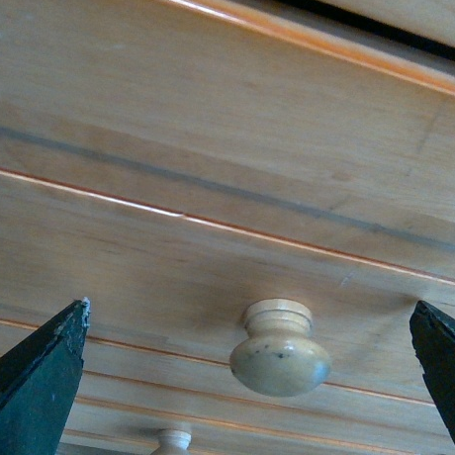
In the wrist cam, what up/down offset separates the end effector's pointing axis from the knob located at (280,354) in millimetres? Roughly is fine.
down by 4 mm

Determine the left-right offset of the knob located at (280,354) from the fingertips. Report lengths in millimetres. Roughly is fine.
right by 9 mm

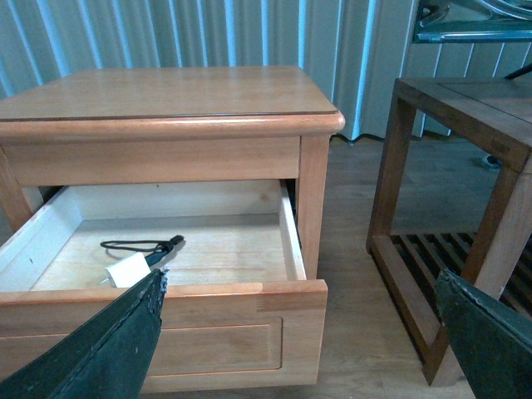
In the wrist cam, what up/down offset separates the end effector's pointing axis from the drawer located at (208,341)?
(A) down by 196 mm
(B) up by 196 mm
(A)

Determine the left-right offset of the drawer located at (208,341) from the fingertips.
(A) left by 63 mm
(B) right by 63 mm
(A)

